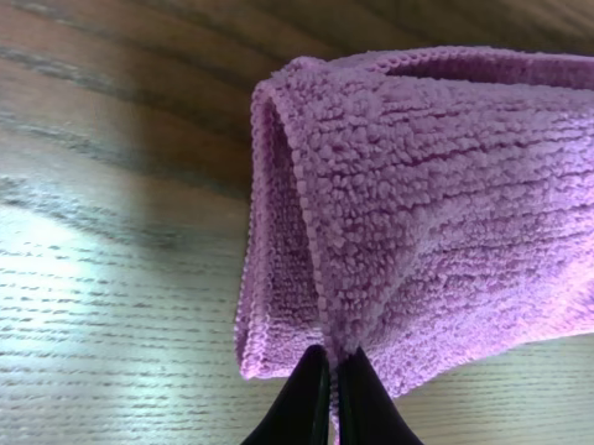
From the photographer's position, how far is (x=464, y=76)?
0.11 m

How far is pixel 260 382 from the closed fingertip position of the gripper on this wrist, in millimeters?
55

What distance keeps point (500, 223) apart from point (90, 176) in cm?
11.7

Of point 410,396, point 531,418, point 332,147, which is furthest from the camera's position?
point 531,418

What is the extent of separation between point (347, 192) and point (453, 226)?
4.2 cm

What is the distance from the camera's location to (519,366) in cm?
18.1

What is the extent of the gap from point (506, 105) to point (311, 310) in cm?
7.7

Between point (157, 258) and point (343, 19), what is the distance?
3.29 inches

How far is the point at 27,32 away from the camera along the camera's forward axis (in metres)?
0.09

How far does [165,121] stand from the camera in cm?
10.5

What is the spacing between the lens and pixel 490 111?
0.338ft

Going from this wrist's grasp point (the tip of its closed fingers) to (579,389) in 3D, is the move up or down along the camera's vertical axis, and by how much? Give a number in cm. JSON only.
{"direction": "down", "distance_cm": 5.7}

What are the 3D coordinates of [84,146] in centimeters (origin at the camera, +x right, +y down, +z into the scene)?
(-5.1, -1.9, 10.2)

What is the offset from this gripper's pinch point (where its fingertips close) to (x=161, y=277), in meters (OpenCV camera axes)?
(-0.046, -0.018, 0.024)

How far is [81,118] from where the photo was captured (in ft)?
0.33

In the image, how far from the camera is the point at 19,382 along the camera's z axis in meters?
0.12

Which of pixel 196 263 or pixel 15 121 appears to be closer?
pixel 15 121

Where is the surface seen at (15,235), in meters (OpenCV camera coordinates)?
(-0.069, 0.003, 0.105)

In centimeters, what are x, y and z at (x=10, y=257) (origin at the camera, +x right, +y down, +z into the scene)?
(-7.2, 0.9, 10.6)

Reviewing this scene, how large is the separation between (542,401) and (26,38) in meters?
0.25

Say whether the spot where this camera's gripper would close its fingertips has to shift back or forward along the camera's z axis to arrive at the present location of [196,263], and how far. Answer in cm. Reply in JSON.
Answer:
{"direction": "forward", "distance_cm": 2.5}

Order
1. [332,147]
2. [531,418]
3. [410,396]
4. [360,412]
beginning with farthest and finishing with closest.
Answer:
[531,418], [410,396], [332,147], [360,412]

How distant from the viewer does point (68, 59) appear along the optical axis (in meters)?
0.10

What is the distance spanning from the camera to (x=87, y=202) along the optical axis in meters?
0.11

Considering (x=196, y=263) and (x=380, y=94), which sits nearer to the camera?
(x=380, y=94)

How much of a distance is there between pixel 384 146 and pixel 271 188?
0.03 m
